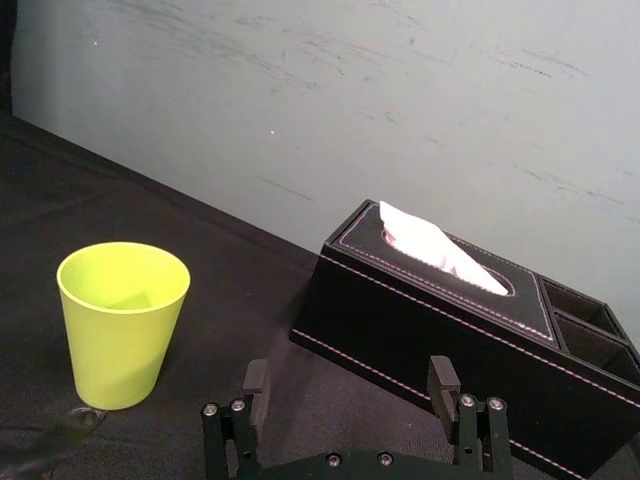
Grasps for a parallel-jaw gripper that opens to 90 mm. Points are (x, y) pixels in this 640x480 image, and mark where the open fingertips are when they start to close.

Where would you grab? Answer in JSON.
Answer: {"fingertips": [[31, 315], [201, 315]]}

